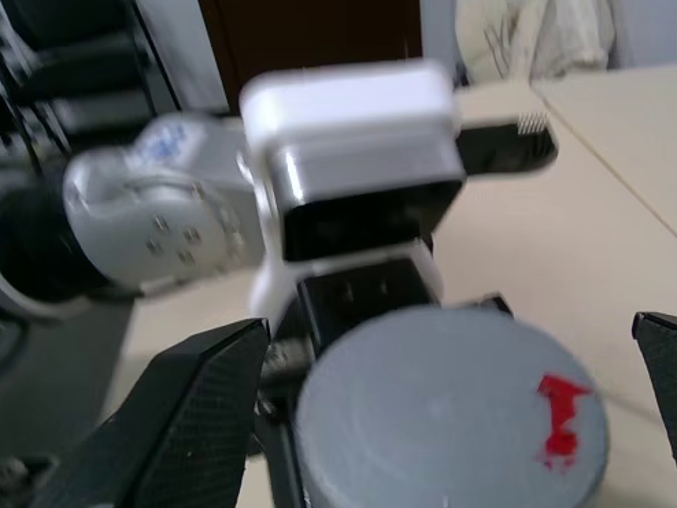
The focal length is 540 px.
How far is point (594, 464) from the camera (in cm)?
7.4
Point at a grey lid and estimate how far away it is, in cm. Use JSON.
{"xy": [433, 475], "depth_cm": 7.1}
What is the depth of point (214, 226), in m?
0.208
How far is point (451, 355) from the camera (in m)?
0.087
